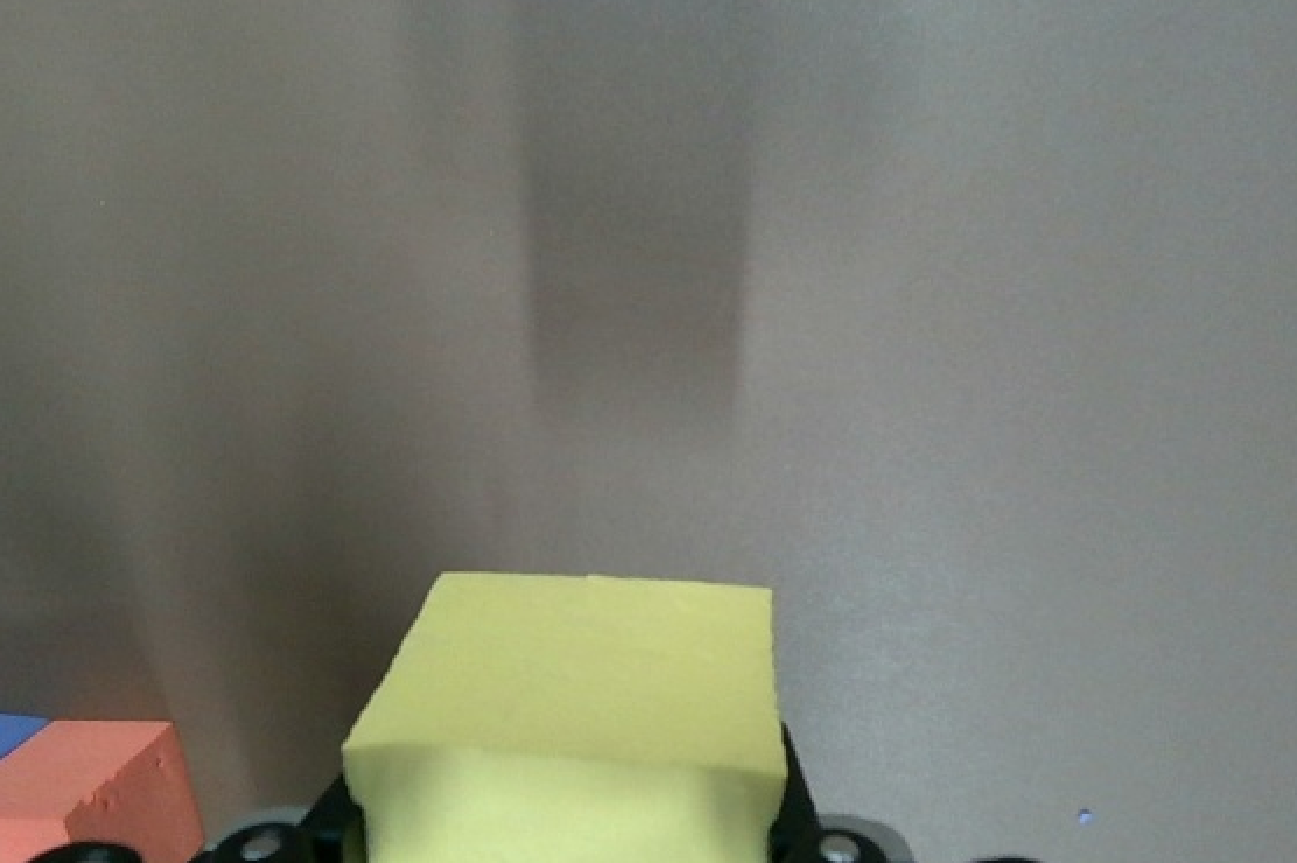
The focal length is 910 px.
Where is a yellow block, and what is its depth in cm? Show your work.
Pixel: (568, 773)
Opposite edges: (351, 787), (782, 787)
Apparent size = 782 - 351 = 431 px
True size ≈ 6.1 cm
Depth = focal length · true size / apparent size = 910 · 6.1 / 431 = 12.9 cm
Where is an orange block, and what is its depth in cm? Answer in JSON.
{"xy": [89, 780], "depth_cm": 33.7}
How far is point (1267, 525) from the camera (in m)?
0.274
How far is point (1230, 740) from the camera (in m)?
0.294
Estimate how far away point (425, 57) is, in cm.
28.1
